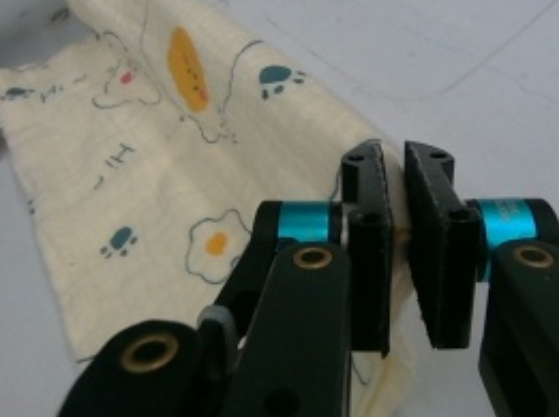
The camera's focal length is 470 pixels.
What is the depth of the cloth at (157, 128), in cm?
20.1
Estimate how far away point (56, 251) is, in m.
0.201
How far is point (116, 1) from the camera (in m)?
0.245
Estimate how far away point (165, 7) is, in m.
0.212
